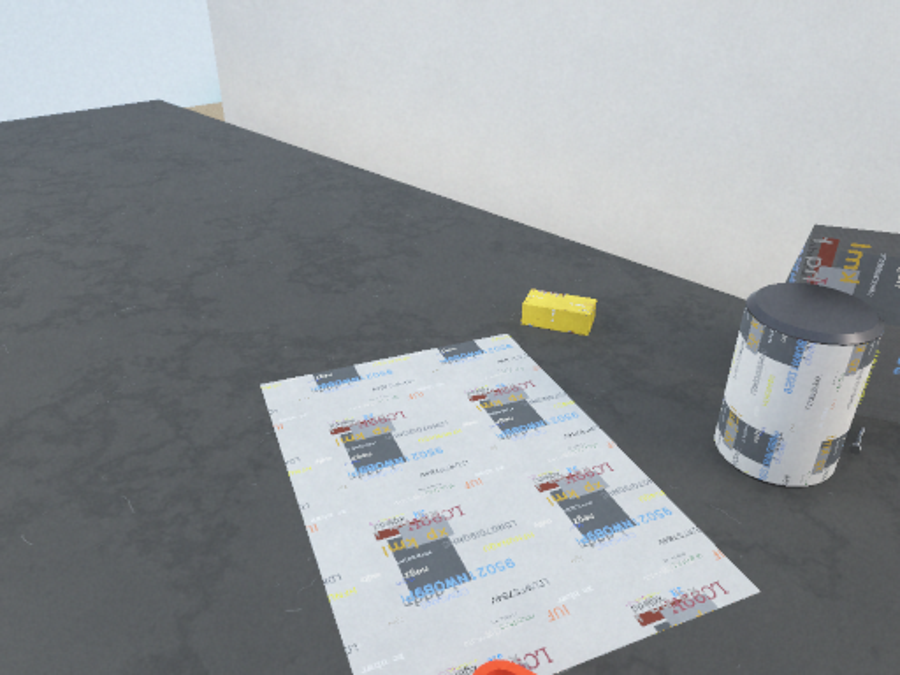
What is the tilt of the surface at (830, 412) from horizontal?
90 degrees
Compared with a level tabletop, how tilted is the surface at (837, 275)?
90 degrees
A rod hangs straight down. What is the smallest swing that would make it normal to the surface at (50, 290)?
0 degrees
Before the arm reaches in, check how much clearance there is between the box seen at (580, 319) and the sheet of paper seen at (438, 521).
2.1 cm
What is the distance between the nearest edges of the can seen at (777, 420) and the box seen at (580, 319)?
14.7 cm
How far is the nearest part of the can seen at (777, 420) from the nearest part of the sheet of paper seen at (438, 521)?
5.3 cm
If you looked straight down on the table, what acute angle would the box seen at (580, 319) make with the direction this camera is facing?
70 degrees
